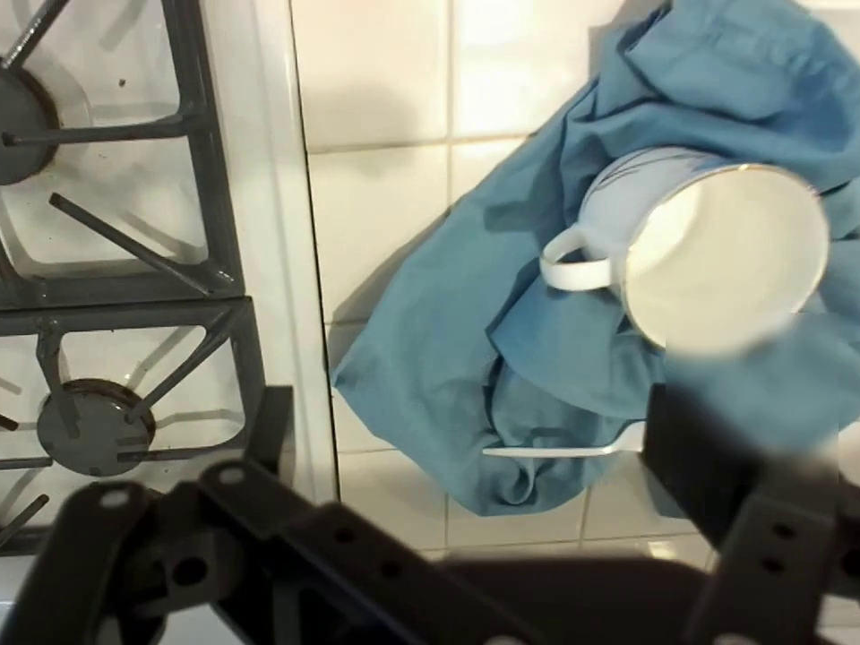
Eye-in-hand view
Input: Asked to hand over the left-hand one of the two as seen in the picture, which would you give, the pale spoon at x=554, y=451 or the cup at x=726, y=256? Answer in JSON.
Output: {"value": "the pale spoon"}
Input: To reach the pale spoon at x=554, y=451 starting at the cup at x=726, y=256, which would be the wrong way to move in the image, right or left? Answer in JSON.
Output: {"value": "right"}
